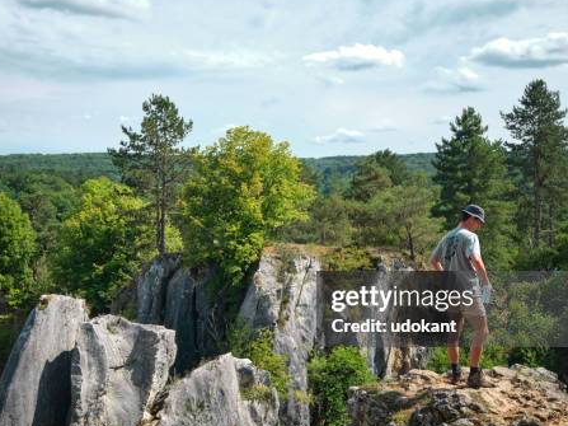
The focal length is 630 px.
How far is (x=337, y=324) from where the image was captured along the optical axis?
35.5 meters

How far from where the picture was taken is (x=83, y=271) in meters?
40.6

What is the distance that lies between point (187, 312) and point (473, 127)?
25687mm

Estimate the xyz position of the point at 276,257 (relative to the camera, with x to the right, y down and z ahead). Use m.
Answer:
(-0.43, 2.43, 34.16)

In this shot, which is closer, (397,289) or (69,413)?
(69,413)

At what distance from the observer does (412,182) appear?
168 ft

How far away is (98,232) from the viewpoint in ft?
133

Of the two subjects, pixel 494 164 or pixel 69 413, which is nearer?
pixel 69 413

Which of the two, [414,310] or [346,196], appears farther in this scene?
[346,196]

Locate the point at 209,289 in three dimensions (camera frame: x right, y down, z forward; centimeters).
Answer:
(-414, 421, 3435)

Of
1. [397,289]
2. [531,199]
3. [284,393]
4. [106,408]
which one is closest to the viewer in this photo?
[106,408]

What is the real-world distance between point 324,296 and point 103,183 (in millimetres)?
22812

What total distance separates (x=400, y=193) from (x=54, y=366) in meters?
22.1

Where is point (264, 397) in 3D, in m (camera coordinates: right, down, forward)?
(-0.83, 7.97, 26.96)

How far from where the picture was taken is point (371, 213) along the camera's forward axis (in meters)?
38.0

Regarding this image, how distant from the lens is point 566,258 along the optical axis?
4031cm

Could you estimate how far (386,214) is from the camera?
123 ft

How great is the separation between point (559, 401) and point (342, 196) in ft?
178

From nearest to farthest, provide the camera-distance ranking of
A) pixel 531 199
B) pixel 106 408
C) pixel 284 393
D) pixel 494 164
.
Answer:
pixel 106 408 < pixel 284 393 < pixel 494 164 < pixel 531 199

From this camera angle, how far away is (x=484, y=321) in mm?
9835

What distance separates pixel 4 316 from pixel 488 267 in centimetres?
3259

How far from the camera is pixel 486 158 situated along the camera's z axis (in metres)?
44.9

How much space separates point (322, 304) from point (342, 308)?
1949mm
